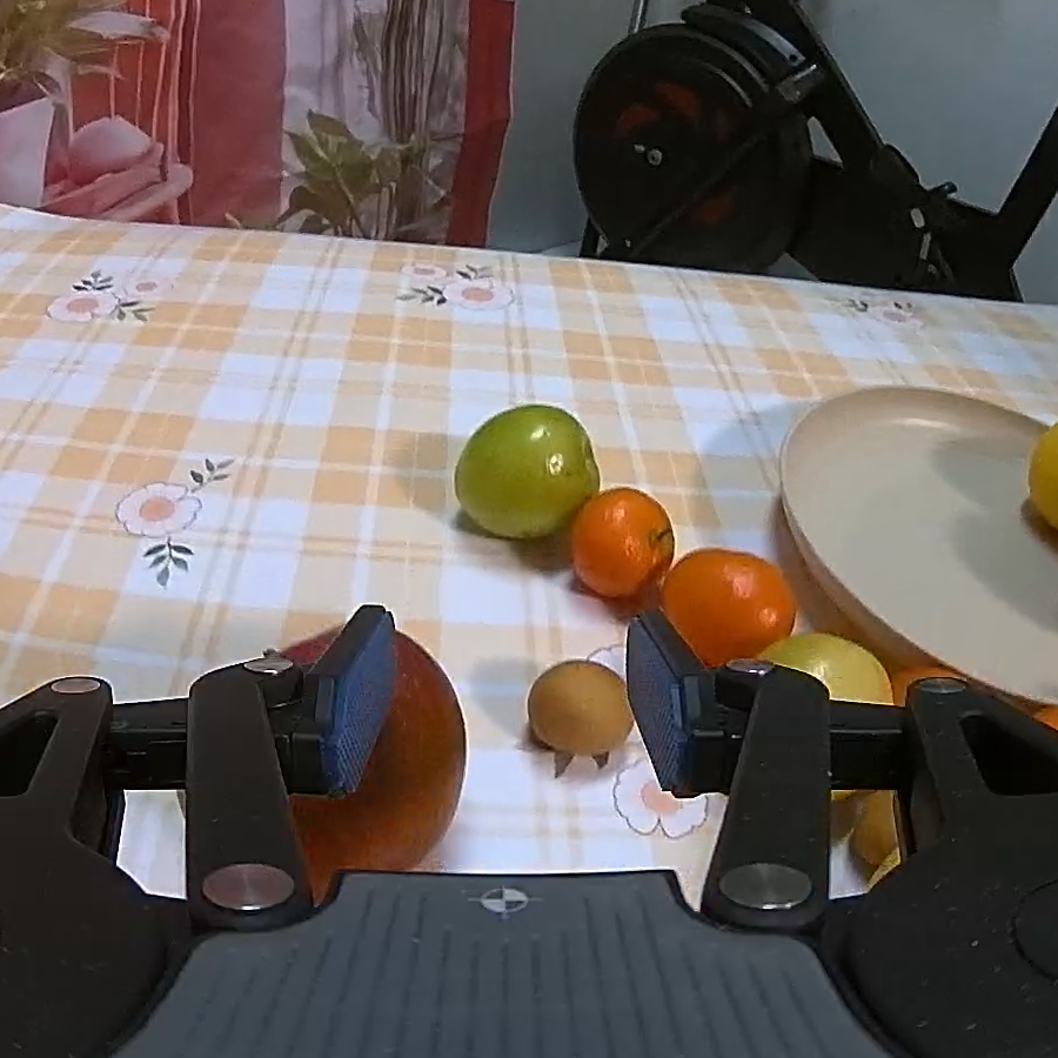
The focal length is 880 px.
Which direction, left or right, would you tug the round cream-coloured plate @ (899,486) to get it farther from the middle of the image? right
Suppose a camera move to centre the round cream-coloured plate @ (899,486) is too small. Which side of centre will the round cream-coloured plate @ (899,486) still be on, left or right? right
